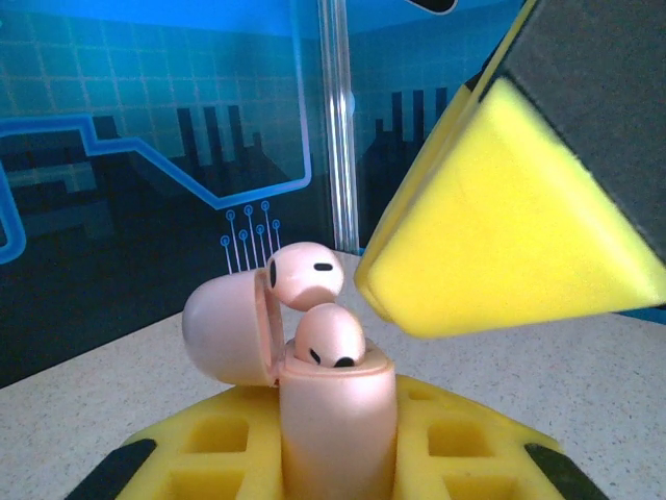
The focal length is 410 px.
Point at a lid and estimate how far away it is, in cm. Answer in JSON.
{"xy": [232, 318], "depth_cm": 6.4}
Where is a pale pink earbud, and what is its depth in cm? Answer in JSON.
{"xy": [329, 339], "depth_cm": 6.7}
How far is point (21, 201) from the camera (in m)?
0.46
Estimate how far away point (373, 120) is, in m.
0.76
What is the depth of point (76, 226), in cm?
50.3
